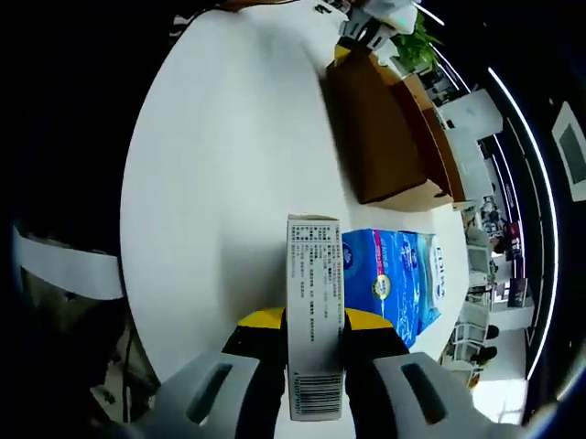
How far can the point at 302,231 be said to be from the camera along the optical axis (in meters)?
0.098

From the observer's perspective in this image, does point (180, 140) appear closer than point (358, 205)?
Yes

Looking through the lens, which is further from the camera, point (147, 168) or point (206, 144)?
point (206, 144)

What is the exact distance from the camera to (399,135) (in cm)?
18.6

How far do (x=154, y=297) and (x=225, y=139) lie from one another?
5.60 inches

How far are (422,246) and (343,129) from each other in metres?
0.196

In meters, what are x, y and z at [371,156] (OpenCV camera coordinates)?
(0.080, -0.083, 0.221)

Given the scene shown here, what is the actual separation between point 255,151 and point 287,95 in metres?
0.108

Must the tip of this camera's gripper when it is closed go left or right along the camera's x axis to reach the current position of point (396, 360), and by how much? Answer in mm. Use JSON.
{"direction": "right", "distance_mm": 22}

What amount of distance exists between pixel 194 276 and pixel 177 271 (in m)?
0.014

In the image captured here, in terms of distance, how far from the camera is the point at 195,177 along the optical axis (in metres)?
0.130

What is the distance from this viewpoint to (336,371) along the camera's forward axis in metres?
0.076

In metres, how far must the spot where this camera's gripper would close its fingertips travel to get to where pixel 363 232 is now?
0.063

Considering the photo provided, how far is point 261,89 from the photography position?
0.185 meters

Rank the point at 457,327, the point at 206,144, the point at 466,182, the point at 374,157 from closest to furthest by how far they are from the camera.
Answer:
the point at 206,144 → the point at 374,157 → the point at 466,182 → the point at 457,327

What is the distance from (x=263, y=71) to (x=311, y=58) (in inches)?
6.06

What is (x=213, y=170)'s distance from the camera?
140 millimetres

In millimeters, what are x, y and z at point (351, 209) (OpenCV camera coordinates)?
(53, -16, 226)

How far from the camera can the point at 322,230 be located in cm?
10.0

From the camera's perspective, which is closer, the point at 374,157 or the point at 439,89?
the point at 374,157

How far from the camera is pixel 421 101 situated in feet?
1.212

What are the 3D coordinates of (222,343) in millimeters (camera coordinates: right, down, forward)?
(-63, 90, 115)

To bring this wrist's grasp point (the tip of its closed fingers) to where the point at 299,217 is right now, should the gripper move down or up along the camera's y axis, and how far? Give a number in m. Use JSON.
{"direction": "up", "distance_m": 0.059}

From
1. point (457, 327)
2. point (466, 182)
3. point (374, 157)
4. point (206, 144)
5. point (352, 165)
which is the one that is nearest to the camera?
point (206, 144)

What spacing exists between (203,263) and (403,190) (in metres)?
0.203

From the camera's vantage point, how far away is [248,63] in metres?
0.182

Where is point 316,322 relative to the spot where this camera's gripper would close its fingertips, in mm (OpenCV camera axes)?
(-7, -8, -43)
